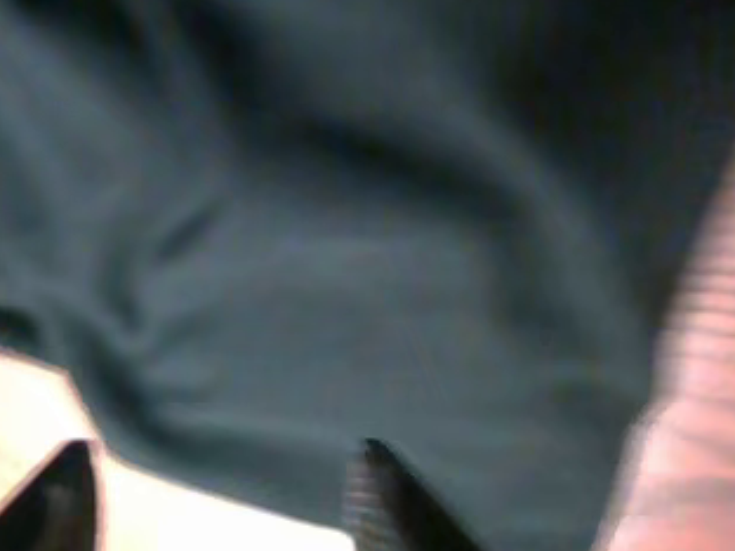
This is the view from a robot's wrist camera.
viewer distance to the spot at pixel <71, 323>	0.191 metres
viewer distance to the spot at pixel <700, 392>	0.195 metres
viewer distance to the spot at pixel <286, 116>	0.151 metres
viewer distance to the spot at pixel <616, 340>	0.177 metres
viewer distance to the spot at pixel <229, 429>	0.206 metres
